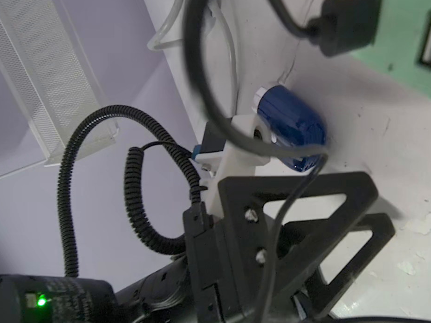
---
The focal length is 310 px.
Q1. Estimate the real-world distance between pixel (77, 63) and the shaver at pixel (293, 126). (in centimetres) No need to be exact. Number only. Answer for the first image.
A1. 38

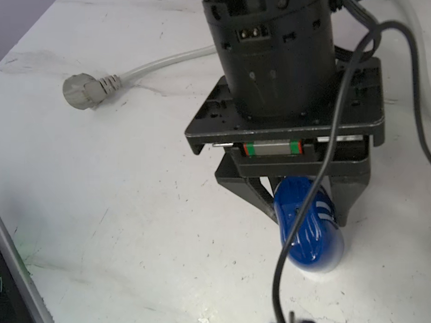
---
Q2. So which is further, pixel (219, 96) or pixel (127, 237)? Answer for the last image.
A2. pixel (127, 237)

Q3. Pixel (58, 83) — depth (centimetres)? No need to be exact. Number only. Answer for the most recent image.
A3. 43

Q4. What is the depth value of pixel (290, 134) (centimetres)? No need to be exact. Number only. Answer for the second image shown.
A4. 15

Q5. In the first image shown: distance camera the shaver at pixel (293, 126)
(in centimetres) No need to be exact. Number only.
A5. 23

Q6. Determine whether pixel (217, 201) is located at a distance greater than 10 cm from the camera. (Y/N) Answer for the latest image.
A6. Y

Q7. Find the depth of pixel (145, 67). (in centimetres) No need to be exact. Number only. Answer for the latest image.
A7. 36

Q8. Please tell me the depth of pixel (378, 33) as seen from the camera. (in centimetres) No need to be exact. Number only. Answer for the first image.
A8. 8

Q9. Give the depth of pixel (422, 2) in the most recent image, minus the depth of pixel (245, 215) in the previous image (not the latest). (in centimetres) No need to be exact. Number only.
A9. 8

